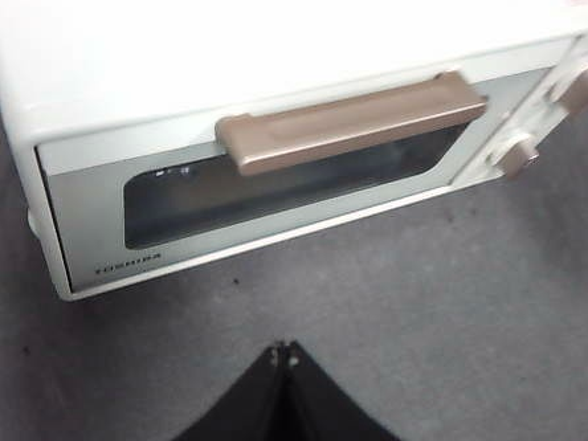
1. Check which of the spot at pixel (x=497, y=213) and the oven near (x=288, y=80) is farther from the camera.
the spot at pixel (x=497, y=213)
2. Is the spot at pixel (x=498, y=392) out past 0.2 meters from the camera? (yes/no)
yes
